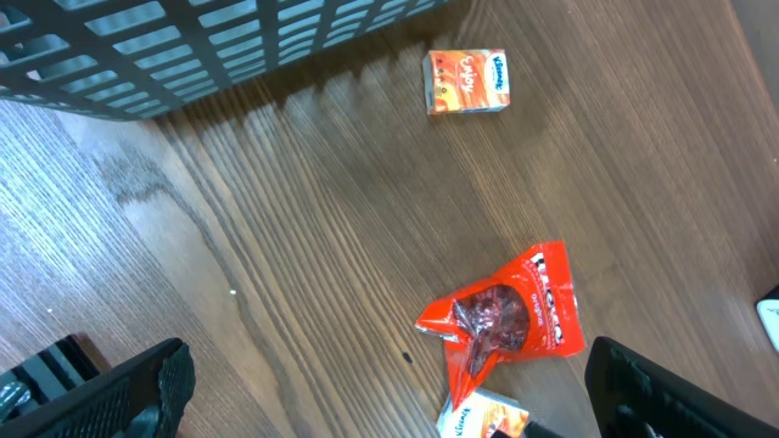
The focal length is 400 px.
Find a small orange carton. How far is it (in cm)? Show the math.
Position in the image: (466, 73)
Endpoints: (425, 83), (508, 79)
Size in pixels = sqrt((508 - 425)**2 + (83 - 79)**2) = 83 px
Real size ~ 7.7 cm
Distance = focal length * real size / size in pixels = 400 * 7.7 / 83 = 37.1 cm
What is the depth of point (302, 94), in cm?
34.6
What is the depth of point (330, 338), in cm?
35.4
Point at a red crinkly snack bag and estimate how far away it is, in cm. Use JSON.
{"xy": [506, 320], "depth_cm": 34.3}
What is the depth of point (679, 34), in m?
0.433
